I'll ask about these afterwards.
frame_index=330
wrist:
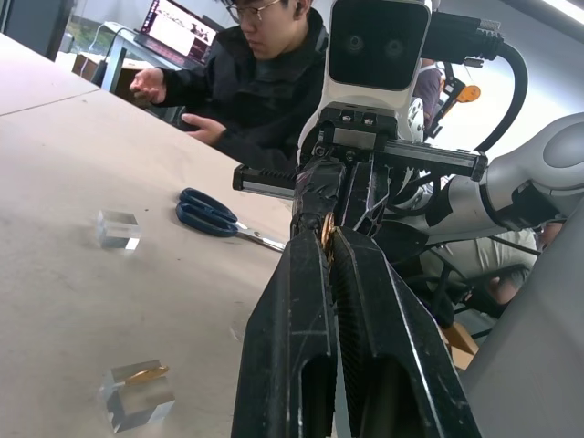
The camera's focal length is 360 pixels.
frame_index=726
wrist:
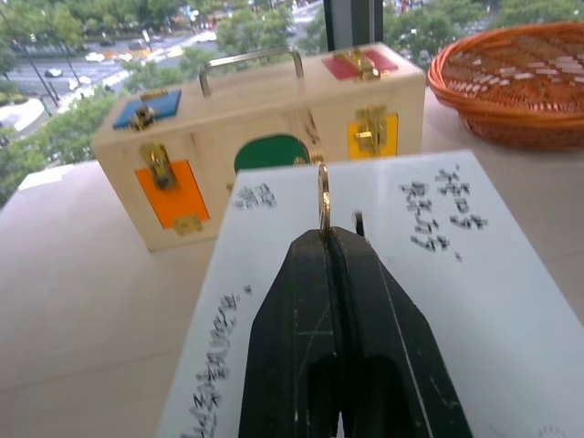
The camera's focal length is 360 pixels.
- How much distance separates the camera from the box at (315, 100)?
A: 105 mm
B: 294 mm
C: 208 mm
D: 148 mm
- B: 294 mm
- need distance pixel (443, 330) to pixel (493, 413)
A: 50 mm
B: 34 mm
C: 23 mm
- C: 23 mm
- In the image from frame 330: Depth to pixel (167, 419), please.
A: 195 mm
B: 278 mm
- A: 195 mm
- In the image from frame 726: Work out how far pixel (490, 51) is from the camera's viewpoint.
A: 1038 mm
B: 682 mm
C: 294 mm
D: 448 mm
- D: 448 mm
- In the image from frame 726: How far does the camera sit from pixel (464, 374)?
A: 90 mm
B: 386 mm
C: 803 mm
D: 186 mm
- A: 90 mm
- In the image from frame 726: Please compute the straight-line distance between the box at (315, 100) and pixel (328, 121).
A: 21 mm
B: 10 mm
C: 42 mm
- A: 21 mm
